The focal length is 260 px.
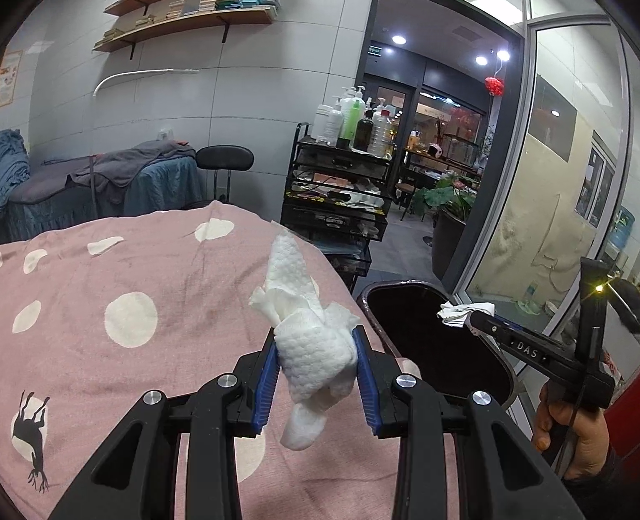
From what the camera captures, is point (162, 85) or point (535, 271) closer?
point (162, 85)

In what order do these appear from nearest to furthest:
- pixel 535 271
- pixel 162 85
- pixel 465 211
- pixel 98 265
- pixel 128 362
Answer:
pixel 128 362 → pixel 98 265 → pixel 162 85 → pixel 535 271 → pixel 465 211

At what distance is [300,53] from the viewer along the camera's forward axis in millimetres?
996

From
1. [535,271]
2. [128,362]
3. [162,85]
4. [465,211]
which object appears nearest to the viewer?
[128,362]

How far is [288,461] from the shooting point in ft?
0.428

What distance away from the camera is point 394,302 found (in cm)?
47.4

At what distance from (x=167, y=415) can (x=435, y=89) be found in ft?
16.331

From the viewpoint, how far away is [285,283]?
127 millimetres

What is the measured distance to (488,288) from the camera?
1612mm

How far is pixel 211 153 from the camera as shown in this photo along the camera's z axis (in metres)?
1.161

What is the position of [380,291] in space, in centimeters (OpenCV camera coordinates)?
(10.7, 5.6, 44.3)

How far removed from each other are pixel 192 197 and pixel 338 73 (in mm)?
980

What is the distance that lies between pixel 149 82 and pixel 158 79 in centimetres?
7.4

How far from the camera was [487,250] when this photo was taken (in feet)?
4.796

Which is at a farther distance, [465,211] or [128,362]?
[465,211]

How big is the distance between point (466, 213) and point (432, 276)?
0.647m

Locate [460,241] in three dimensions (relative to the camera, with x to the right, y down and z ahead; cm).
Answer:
(99.4, -14.1, 161.8)

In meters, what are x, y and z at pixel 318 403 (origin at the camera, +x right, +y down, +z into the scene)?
(-0.001, 0.070, 0.112)

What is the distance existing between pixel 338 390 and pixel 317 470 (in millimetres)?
81

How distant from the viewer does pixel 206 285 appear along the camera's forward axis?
0.284 metres

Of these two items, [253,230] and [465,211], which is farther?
[465,211]

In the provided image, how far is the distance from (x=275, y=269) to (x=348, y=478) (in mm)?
142

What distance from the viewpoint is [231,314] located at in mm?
268
